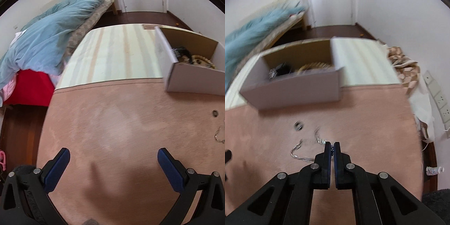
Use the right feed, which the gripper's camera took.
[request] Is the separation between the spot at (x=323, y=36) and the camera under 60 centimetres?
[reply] no
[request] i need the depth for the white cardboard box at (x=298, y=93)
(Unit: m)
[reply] 0.160 metres
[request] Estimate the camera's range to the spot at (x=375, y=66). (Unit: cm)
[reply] 24.0 centimetres
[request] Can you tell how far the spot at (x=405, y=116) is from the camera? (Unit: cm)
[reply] 17.1 centimetres
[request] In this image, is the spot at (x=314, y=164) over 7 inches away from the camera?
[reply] no
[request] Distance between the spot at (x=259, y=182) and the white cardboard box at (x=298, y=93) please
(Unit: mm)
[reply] 169 millimetres
